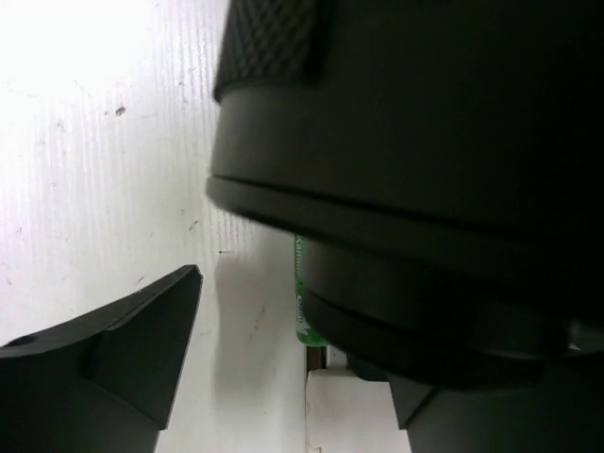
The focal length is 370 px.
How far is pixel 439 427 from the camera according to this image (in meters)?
0.082

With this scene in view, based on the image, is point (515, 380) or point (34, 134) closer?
point (515, 380)

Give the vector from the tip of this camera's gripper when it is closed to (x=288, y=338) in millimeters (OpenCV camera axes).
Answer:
(-2, 33, 21)

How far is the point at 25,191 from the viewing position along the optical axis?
17.5 cm

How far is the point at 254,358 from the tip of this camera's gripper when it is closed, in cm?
5.2

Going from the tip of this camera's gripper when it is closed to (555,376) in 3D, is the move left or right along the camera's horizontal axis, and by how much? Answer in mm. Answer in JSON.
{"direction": "right", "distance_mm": 39}

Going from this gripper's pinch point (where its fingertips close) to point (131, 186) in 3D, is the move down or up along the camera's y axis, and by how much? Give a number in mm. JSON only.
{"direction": "up", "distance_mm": 37}

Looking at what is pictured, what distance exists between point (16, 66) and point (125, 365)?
0.165 m

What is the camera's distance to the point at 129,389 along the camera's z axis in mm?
89

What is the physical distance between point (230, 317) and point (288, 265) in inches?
1.44

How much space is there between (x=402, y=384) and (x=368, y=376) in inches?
2.18

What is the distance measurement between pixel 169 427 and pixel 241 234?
103 millimetres

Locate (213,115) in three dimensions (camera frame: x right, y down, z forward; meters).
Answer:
(-0.040, -0.052, 0.164)

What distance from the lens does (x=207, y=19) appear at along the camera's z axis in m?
0.161

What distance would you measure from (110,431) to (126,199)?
115 mm

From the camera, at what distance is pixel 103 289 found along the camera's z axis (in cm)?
17.6

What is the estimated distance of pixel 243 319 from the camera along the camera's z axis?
0.171 meters

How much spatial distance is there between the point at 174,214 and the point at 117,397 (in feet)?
0.327

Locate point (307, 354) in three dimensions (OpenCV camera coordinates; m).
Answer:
(0.001, 0.057, 0.170)

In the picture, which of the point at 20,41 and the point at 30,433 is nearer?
the point at 30,433

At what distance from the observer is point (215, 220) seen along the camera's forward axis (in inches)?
6.62

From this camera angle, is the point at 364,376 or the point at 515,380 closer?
the point at 515,380

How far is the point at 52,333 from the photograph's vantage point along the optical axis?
7.9 centimetres

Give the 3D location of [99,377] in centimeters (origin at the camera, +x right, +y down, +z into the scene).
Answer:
(-4.2, 3.0, 7.5)

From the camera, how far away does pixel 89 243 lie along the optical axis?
0.174 m
